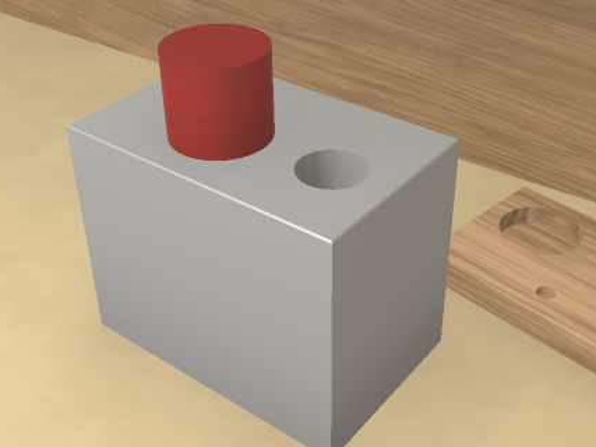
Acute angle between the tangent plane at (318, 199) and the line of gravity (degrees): 90 deg
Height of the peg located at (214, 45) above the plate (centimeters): 2.8 cm
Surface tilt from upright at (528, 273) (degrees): 90 deg
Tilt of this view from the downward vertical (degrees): 55 deg
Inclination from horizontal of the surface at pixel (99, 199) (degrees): 90 deg
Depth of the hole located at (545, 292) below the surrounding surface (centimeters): 0.3 cm
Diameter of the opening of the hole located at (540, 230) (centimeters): 3.1 cm
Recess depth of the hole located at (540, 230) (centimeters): 0.8 cm
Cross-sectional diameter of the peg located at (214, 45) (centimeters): 3.1 cm
